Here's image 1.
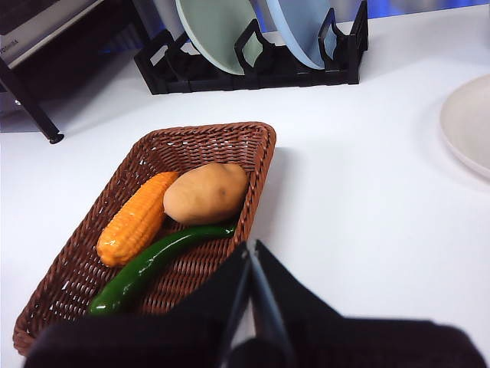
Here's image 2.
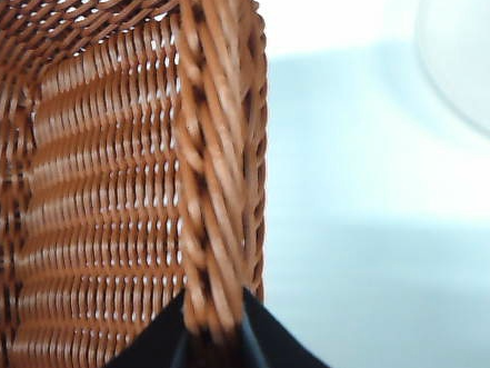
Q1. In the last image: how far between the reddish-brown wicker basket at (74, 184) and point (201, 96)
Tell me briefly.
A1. 14.9 centimetres

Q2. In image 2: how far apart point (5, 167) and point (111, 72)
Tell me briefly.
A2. Around 7.8 centimetres, point to point.

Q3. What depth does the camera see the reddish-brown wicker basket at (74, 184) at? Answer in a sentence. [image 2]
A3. The depth is 24.4 centimetres.

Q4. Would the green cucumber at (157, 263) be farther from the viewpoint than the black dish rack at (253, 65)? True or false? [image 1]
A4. False

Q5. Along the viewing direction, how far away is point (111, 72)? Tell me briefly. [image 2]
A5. Maybe 24.4 centimetres.

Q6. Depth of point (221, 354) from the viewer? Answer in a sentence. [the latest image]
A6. It's about 10.5 centimetres away.

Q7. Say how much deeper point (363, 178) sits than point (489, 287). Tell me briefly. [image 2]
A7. Just about 4.4 centimetres.

